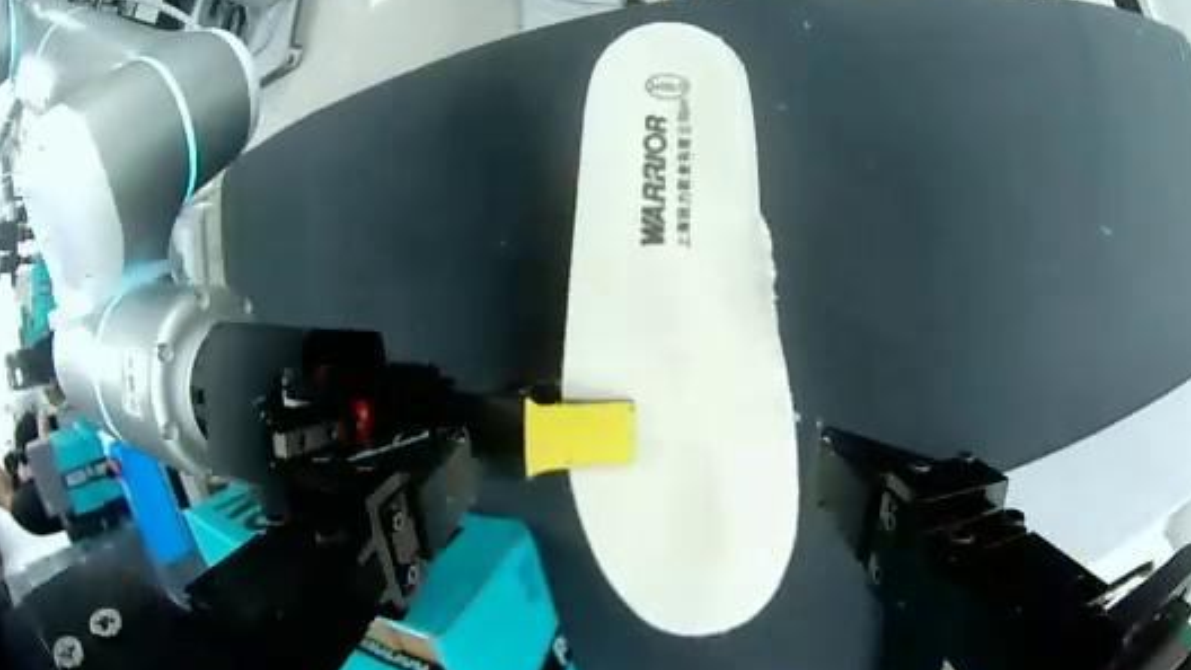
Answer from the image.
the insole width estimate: 8 cm
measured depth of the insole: 16 cm
